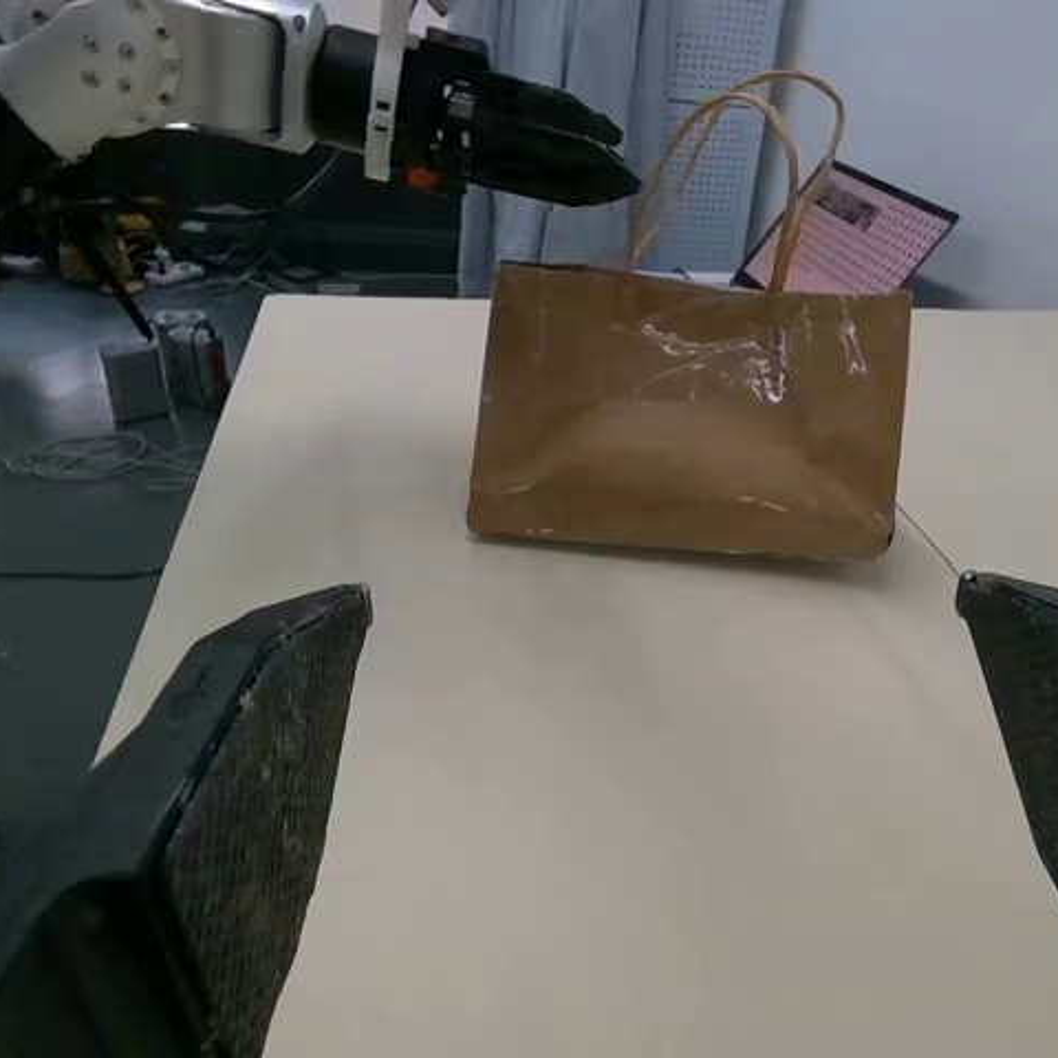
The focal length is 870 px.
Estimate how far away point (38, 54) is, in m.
0.314
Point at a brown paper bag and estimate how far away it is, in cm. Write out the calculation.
Pixel: (664, 413)
Opposite edges: (493, 295), (909, 326)
Apparent size = √((909 - 493)² + (326 - 295)²) = 417 px
Physical size ≈ 19.1 cm
Distance from the camera = focal length × physical size / apparent size = 870 × 19.1 / 417 = 39.8 cm
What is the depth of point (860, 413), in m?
0.390
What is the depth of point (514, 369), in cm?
41.3
